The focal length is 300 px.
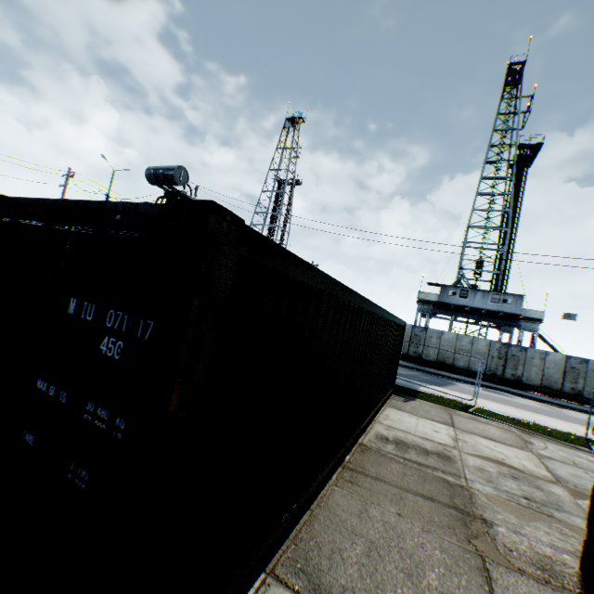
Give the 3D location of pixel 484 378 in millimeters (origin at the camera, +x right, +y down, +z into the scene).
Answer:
(15388, 6682, 24438)

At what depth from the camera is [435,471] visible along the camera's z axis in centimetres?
586

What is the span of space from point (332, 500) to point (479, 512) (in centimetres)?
250

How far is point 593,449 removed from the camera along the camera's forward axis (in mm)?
9727

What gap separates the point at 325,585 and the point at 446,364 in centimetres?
2628

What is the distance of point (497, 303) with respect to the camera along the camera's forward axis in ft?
91.2

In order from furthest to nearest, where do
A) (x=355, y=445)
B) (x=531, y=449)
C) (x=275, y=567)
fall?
(x=531, y=449) → (x=355, y=445) → (x=275, y=567)

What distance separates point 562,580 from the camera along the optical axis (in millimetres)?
3623

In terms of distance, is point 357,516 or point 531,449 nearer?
point 357,516

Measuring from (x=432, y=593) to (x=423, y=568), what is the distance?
31cm

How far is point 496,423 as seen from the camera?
35.5 ft

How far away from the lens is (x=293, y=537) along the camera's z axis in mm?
3406

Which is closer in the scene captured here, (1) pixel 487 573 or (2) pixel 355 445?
(1) pixel 487 573

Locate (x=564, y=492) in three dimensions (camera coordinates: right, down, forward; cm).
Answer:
(556, 405, 616)

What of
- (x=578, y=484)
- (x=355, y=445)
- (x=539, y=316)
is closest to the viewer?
(x=355, y=445)

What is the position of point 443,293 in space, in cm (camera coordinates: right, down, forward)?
(1464, -33, 2975)

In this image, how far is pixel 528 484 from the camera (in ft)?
20.4

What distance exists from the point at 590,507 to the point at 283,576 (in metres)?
4.08

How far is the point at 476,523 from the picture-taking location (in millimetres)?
4414

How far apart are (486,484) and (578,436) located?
346 inches

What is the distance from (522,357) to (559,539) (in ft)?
77.8

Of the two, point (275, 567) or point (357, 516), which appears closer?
point (275, 567)

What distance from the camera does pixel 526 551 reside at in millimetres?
4020
